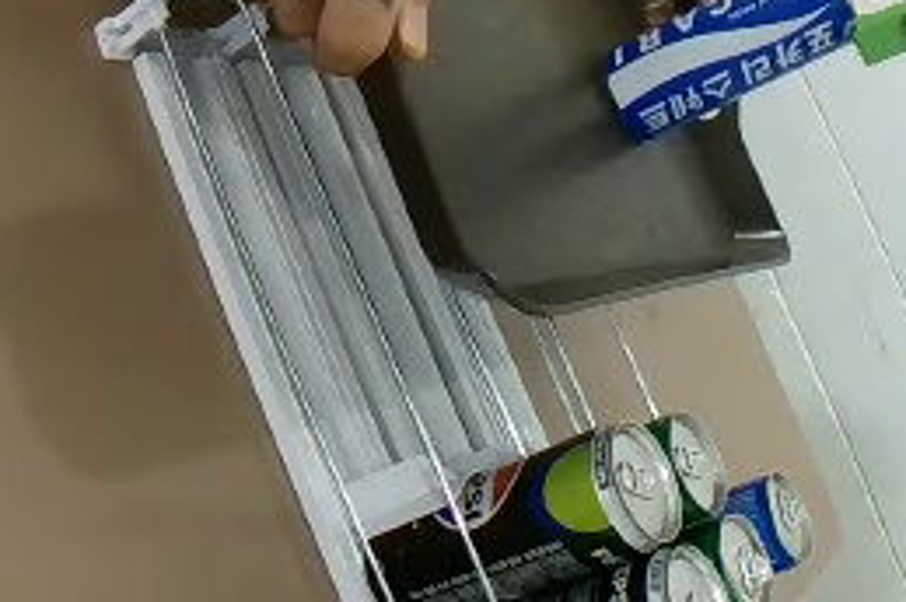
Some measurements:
The estimated width of the dark-labelled can at x=578, y=509 is 5.3 centimeters.
Of the pair the rack and the dark-labelled can at x=578, y=509, the one farther out is the rack.
Taking its longest dimension, the dark-labelled can at x=578, y=509 measures about 13.4 centimeters.
The camera's distance to the tray at x=533, y=197 comes out to 53.7 centimeters.
